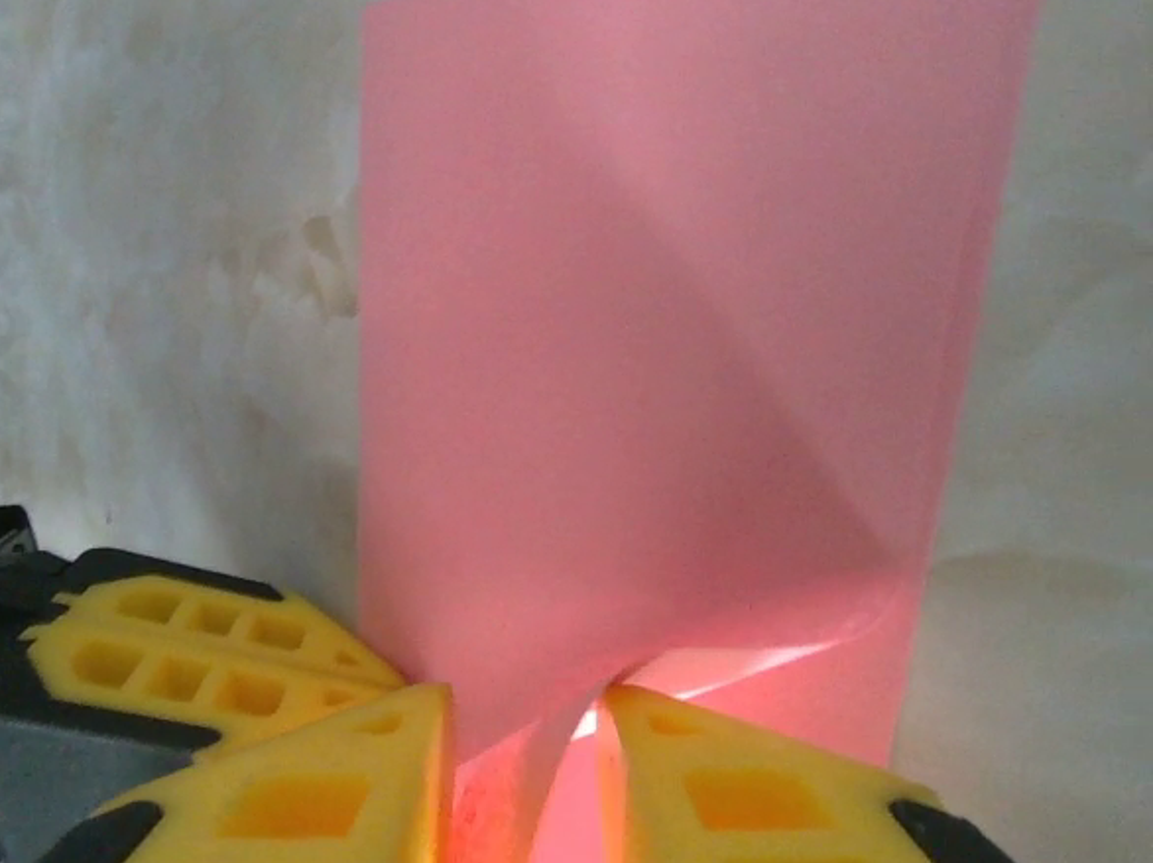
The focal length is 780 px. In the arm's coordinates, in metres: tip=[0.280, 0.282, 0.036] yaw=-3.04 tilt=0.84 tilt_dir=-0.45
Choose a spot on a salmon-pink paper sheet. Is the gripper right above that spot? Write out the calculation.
Salmon-pink paper sheet: at (683, 187)
Going straight down, the gripper lands at: (641, 670)
Gap right in the image ≈ 0.008 m
Gap up in the image ≈ 0.067 m
Image right, in the arm's axes = (cos(yaw), sin(yaw)) = (cos(-3.04), sin(-3.04)) = (-0.995, -0.101)
Image up, in the arm's axes = (-sin(yaw), cos(yaw)) = (0.101, -0.995)
Move = gap right * image right + gap up * image up = 0.008 * (-0.995, -0.101) + 0.067 * (0.101, -0.995) = (-0.001, -0.067) m
Target = tip + move = (0.280, 0.282) + (-0.001, -0.067) = (0.279, 0.215) m
Distance to move = sqrt((-0.001)^2 + (-0.067)^2) = 0.067 m
Lined up (within 0.02 m)? 0.067 >= 0.02, so no
